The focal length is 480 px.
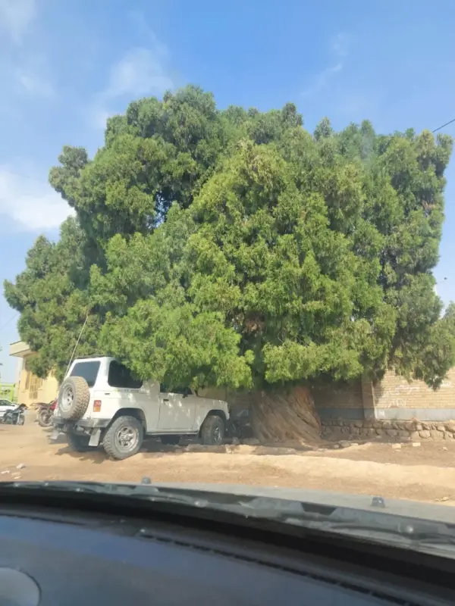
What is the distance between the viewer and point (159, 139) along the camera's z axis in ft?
41.9

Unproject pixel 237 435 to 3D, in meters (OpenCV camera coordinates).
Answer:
(0.32, 4.16, 14.97)

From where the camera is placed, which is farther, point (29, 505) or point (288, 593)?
point (29, 505)

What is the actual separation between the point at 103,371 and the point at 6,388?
1363 inches

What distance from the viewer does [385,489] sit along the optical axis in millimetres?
7430

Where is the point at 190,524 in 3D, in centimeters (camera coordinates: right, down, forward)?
(-15, 93, 200)

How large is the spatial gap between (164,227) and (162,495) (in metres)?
10.1

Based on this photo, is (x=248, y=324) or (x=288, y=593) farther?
(x=248, y=324)

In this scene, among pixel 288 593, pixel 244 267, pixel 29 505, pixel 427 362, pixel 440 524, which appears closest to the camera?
pixel 288 593

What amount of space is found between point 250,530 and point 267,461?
7975 mm

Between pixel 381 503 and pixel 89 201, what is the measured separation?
1132 centimetres

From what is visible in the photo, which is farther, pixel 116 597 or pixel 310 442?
pixel 310 442

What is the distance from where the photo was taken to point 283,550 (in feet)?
5.35

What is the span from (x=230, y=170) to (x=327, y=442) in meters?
7.88

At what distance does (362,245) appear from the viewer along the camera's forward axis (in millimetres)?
11844

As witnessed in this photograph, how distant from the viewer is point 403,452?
1160cm

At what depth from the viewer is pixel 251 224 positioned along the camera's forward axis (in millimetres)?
10453

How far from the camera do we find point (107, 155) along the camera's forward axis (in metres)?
12.8

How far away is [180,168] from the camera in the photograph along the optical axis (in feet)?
40.9

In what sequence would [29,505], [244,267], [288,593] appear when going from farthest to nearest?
1. [244,267]
2. [29,505]
3. [288,593]

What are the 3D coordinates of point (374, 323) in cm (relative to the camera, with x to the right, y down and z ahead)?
(347, 49, 1126)

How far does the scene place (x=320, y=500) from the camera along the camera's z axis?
3.00 metres

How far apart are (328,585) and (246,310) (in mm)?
8967
